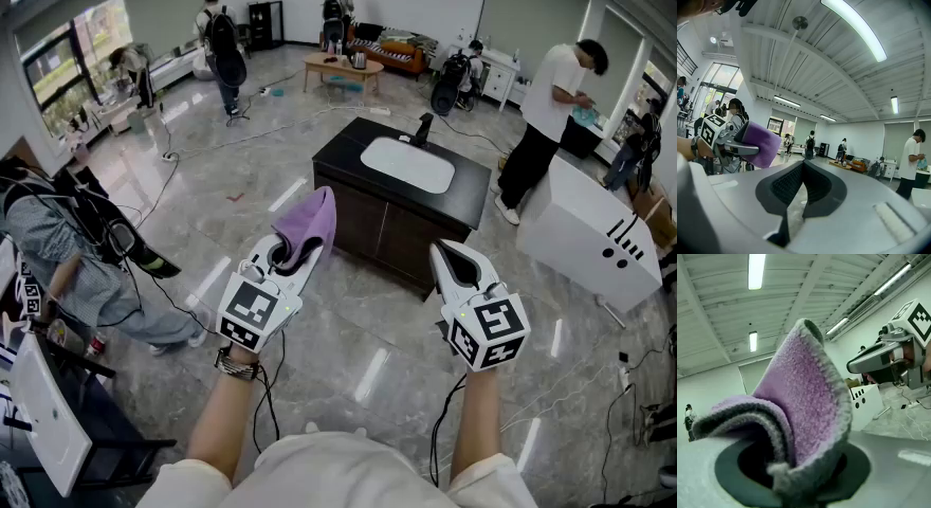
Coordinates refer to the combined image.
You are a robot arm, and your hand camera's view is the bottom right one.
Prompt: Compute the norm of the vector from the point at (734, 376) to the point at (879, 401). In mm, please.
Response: 4606 millimeters

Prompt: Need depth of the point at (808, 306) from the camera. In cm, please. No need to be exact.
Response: 273 centimeters

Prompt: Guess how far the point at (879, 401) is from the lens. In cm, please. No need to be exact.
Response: 248 centimeters

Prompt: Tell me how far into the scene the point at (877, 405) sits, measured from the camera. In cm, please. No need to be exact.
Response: 242 centimeters

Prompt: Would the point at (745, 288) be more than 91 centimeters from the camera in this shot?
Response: yes

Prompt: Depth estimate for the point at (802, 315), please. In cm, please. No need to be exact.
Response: 305 centimeters

